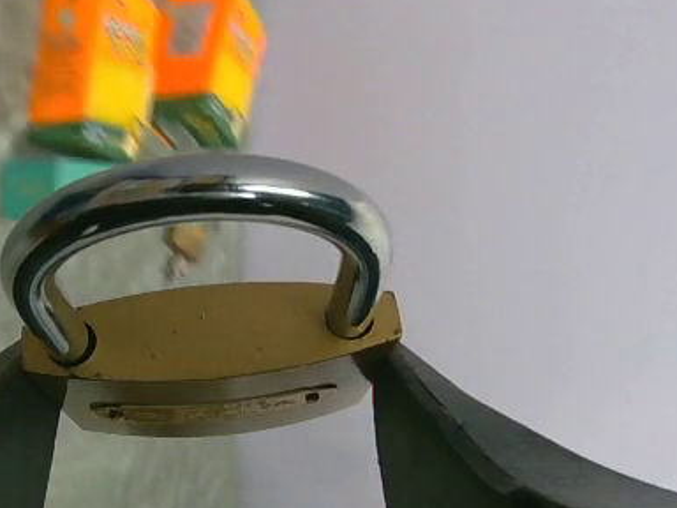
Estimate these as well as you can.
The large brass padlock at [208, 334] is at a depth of 0.125 m.
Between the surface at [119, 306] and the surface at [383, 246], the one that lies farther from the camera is the surface at [119, 306].
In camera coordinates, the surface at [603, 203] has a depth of 0.709 m.
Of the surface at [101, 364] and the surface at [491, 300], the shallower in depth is the surface at [101, 364].
